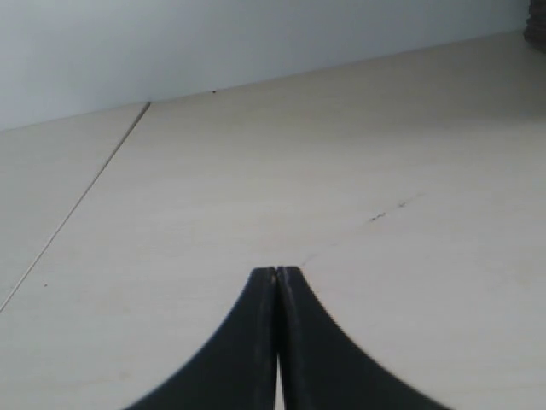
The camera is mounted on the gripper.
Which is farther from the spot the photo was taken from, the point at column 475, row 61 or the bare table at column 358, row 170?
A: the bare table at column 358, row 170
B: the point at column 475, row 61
B
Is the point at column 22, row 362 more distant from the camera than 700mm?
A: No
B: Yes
A
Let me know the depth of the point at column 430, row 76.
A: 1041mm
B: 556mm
B
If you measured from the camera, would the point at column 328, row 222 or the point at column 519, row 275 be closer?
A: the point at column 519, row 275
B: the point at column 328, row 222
A
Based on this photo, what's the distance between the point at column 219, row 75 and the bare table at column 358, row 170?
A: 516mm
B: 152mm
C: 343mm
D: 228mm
C
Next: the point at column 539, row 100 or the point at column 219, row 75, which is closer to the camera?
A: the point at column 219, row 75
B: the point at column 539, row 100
B
